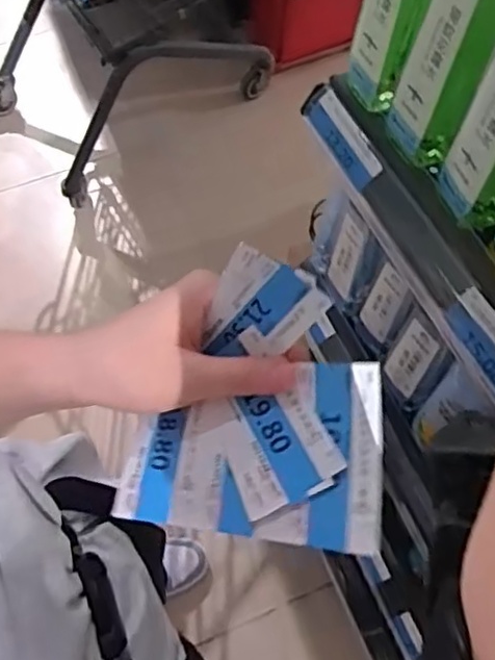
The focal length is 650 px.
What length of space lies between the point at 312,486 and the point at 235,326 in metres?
0.082

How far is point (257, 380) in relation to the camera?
31.8cm

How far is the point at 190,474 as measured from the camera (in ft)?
1.041

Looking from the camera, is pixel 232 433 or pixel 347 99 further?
pixel 347 99

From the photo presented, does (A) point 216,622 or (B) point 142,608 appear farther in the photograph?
(A) point 216,622

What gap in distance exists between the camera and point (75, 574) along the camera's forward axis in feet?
1.358

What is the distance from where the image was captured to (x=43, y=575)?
0.366m

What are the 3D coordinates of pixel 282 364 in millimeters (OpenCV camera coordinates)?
(16, 15, 320)

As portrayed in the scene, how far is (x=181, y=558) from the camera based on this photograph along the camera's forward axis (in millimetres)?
1332

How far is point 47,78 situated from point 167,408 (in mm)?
1884

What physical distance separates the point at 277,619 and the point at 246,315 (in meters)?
1.139

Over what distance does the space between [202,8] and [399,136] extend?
1535 mm

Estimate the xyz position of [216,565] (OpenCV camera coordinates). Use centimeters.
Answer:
(-6.9, 47.6, 142.1)

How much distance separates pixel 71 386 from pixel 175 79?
1.695m

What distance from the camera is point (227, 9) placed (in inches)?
69.26

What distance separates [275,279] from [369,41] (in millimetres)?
214

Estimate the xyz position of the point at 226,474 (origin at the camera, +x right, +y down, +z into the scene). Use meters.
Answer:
(-0.011, 0.065, 0.314)

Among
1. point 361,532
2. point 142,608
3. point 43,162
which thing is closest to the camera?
point 361,532

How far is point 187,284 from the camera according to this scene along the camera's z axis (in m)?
0.326

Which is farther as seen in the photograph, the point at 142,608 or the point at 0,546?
the point at 142,608

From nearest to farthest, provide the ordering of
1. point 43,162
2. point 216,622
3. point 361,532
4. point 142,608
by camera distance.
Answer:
point 361,532
point 142,608
point 216,622
point 43,162

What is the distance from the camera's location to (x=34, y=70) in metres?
1.903

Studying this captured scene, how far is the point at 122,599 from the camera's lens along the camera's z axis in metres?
0.452
